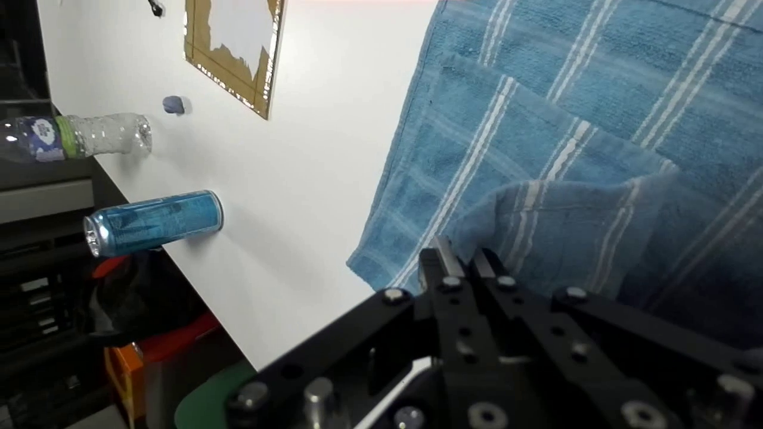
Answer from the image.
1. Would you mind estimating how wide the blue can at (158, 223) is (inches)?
2.6 inches
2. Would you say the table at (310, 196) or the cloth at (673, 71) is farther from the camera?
the table
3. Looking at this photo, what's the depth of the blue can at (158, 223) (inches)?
21.7 inches
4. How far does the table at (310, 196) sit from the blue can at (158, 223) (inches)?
9.5 inches
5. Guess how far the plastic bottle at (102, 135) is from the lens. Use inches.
27.0 inches
